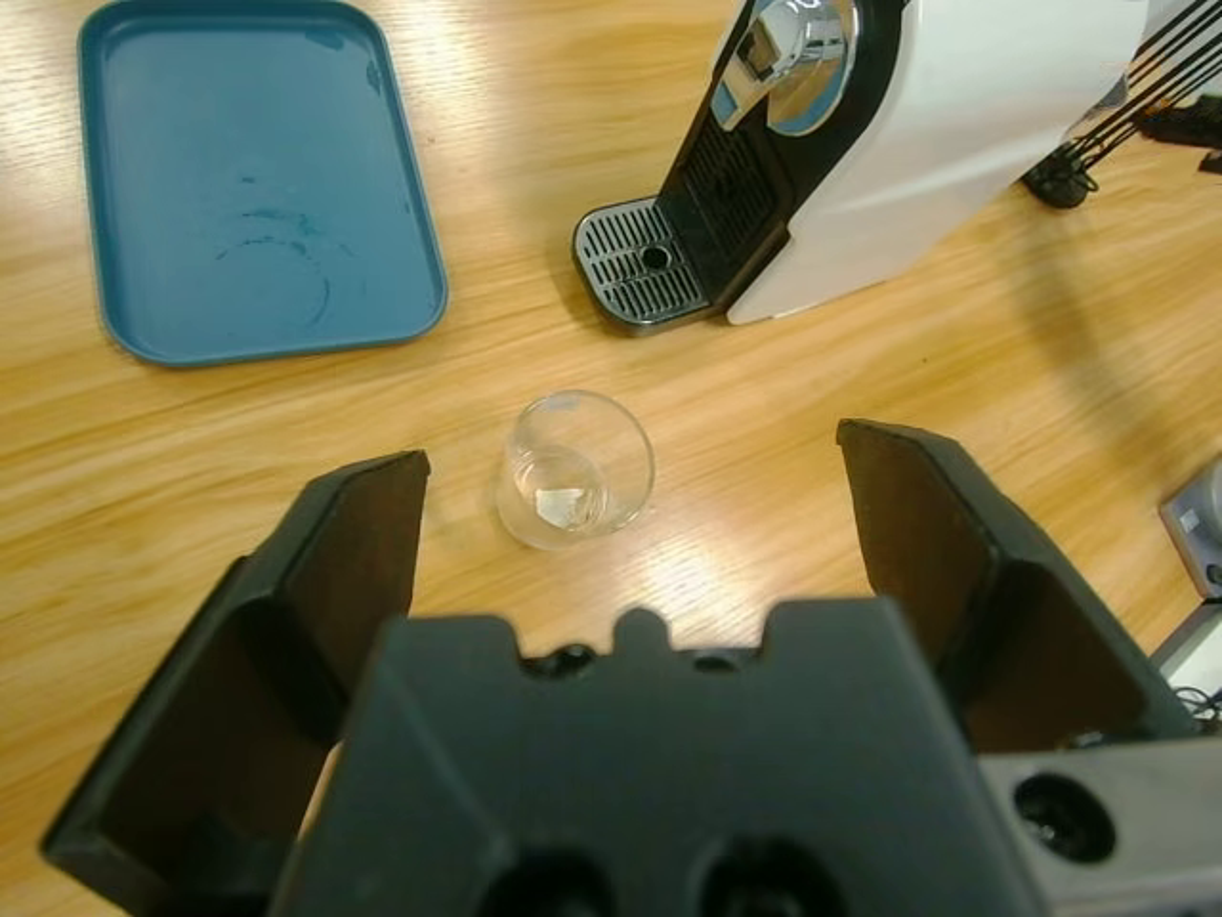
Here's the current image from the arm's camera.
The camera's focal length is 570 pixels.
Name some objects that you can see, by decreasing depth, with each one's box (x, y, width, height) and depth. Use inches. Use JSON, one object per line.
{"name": "clear glass cup", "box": [496, 390, 159, 160], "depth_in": 13.4}
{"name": "blue tray", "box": [80, 0, 367, 365], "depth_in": 12.8}
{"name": "white coffee machine", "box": [573, 0, 575, 332], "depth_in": 10.0}

